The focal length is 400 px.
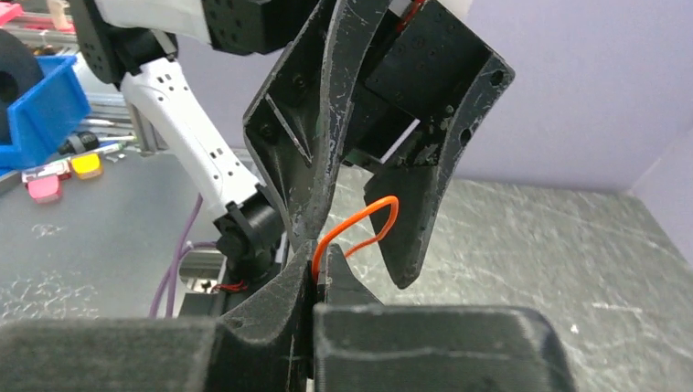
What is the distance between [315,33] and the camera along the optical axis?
0.175 meters

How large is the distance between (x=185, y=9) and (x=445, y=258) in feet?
1.690

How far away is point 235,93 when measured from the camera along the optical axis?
0.734 m

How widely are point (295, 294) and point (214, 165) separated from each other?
16.33 inches

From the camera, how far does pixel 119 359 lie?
3.1cm

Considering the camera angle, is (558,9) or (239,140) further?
(239,140)

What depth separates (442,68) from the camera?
0.198 metres

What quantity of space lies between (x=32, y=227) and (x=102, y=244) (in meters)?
0.123

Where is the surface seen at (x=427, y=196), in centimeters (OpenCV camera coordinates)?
(3.8, 0.0, 18.8)

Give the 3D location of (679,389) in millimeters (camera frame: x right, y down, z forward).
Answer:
(448, 260, 534)

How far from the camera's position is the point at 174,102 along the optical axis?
0.461 m

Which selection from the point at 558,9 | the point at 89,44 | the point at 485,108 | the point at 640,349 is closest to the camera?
the point at 485,108

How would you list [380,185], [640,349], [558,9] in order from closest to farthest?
1. [380,185]
2. [640,349]
3. [558,9]

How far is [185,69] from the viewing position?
701 millimetres

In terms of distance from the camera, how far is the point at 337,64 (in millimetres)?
158

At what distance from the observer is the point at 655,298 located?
0.644 meters

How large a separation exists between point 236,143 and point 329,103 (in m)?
0.694

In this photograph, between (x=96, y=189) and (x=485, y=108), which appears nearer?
(x=485, y=108)

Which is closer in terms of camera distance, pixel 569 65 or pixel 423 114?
pixel 423 114

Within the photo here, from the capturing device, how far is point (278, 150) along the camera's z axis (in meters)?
0.190

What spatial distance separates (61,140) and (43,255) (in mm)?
268

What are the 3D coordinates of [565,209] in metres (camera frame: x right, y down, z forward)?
(0.429, 0.027, 0.782)

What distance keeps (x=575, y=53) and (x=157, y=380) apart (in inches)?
31.04
